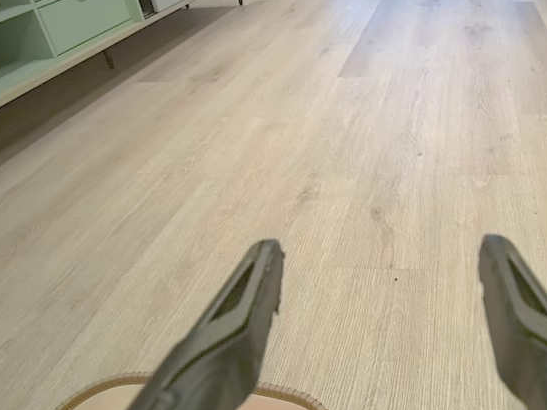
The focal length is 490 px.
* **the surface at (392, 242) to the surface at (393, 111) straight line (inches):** 23.2
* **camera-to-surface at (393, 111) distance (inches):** 54.3
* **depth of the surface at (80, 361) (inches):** 33.3
